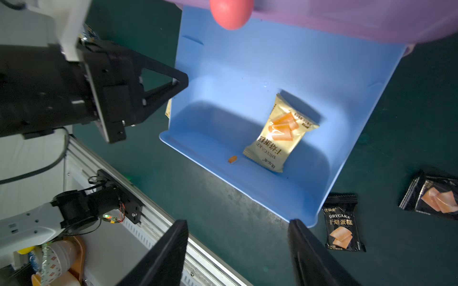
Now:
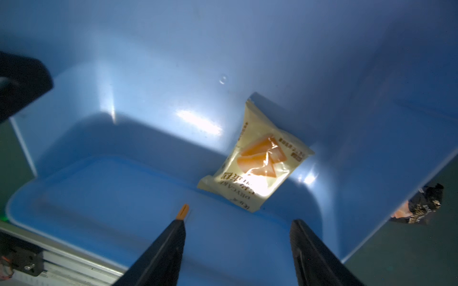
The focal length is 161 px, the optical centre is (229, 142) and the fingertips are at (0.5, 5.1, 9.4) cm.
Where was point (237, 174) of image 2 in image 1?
[268, 139]
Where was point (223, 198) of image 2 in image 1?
[258, 161]
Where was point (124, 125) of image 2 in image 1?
[209, 109]
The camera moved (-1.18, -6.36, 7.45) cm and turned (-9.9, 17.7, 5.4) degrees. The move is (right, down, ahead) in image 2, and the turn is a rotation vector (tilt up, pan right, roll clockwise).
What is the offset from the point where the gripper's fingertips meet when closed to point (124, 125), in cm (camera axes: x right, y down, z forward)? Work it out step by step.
In image 1: (209, 109)
Lens distortion: small, but non-square pixels can throw off triangulation
Estimated depth: about 15.1 cm
Right of the camera: about -9.9 cm
Down from the camera: about -1.4 cm
Offset = (right, down, depth) - fingertips = (-9.9, -1.4, 15.1) - (0.5, 5.1, 9.4) = (-10.4, -6.5, 5.7) cm
Would closing now pinch that exact spot? no
